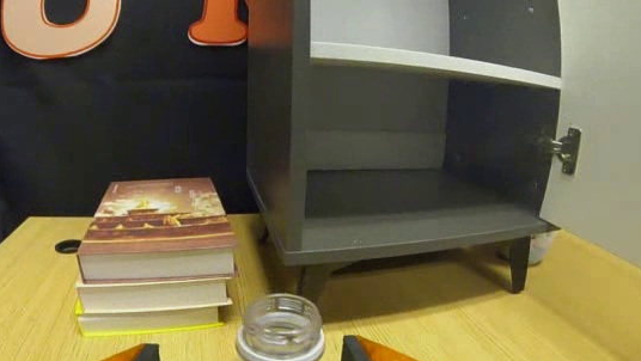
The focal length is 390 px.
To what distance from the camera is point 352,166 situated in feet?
2.09

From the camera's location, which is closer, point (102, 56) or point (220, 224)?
point (220, 224)

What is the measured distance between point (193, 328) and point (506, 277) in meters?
0.46

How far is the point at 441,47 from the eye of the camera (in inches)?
25.58

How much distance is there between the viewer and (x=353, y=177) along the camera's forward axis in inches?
23.29

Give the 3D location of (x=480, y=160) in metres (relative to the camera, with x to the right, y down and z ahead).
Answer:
(0.263, -0.035, 0.588)

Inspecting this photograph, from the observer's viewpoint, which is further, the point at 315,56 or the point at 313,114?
the point at 313,114

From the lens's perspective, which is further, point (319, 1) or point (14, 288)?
point (319, 1)

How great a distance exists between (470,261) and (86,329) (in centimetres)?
56.5

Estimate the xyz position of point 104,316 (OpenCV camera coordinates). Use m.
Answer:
(-0.231, 0.175, 0.350)

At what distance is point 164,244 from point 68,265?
10.56 inches

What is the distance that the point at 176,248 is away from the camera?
1.205 feet

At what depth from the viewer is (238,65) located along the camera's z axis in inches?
27.53

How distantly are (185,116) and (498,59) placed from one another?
581mm

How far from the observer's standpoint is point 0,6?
0.52 m

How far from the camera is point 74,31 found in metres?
0.60

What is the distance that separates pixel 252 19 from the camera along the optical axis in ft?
1.83

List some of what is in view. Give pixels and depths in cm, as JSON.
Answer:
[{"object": "cabinet", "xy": [390, 53], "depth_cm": 32.4}]
